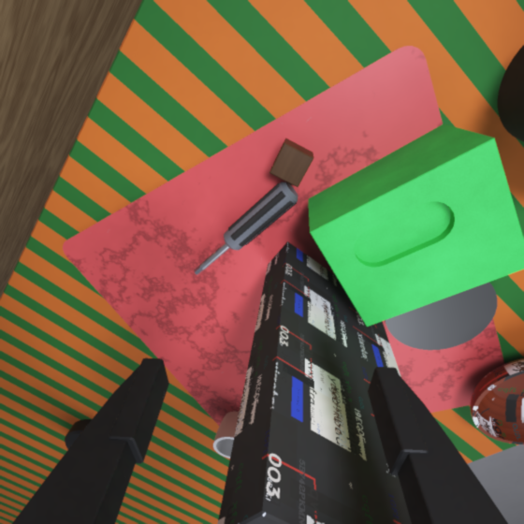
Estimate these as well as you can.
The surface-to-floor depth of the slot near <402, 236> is 0.6 centimeters.
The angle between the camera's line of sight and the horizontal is 60°.
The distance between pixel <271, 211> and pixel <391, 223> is 9.3 centimeters.
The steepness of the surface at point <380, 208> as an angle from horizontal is 0°.
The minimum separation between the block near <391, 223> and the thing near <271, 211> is 0.9 centimeters.
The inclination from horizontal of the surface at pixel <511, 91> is 85°.
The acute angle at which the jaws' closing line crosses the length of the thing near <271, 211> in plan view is 44°.
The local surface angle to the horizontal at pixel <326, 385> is 90°.
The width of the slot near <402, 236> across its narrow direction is 3.0 centimeters.
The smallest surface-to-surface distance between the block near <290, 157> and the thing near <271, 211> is 0.4 centimeters.
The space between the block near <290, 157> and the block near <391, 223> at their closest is 1.9 centimeters.
